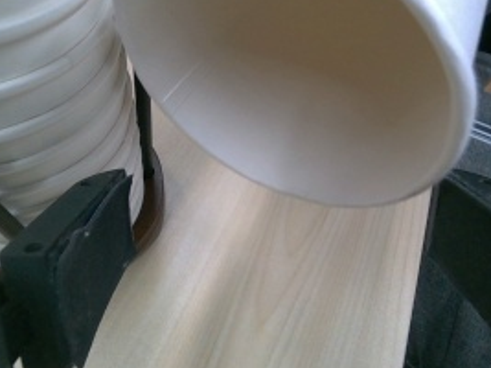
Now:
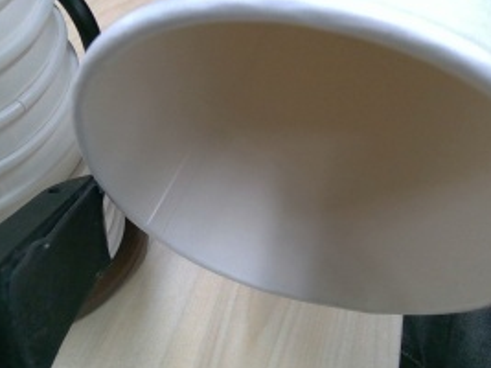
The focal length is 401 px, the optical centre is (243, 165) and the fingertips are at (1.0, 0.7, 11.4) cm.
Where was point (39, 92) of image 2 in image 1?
[87, 50]
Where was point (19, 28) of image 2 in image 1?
out of view
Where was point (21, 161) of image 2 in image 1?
[61, 117]
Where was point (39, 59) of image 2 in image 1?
[91, 17]
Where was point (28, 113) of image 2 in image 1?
[74, 69]
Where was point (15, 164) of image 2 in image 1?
[55, 120]
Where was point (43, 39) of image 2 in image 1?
out of view
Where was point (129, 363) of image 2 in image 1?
[137, 335]
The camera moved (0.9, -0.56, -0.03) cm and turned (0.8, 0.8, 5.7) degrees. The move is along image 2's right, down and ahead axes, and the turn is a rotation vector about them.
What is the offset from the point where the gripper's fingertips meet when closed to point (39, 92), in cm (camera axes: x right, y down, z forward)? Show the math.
Match in image 1: (87, 50)
Lens distortion: small
With the camera's turn undone = (87, 50) rotated by (-0.8, -0.8, -5.7) degrees = (71, 72)
Parallax in x = 71 - 39 = 32 px
Pixels from centre = 71 - 243 = -172 px
Depth = (focal length * move right - pixels from centre * move ahead) / parallax = (401 * 0.9 - (-172) * (-0.03)) / 32 = (360.9 - 5.16) / 32 = 355.74 / 32 = 11.1 cm
Right of the camera = (x - centre x) * depth / focal length = (39 - 243) * 11.1 / 401 = -5.6 cm
Down from the camera = (y - centre y) * depth / focal length = (92 - 165) * 11.1 / 401 = -2.0 cm
From the fingertips = (right, down, depth) - fingertips = (-5.6, -2.0, 11.1) - (1.0, 0.7, 11.4) = (-6.6, -2.7, -0.3) cm
Between the fingers? no
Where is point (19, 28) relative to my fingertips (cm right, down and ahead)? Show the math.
Match in image 1: out of view, so can't triangulate
Depth: about 9.7 cm
Right of the camera = (x - centre x) * depth / focal length = (19 - 243) * 9.7 / 401 = -5.4 cm
Down from the camera = (y - centre y) * depth / focal length = (28 - 165) * 9.7 / 401 = -3.3 cm
From the fingertips = (right, down, depth) - fingertips = (-5.4, -3.3, 9.7) - (1.0, 0.7, 11.4) = (-6.4, -4.0, -1.7) cm
Between the fingers? no
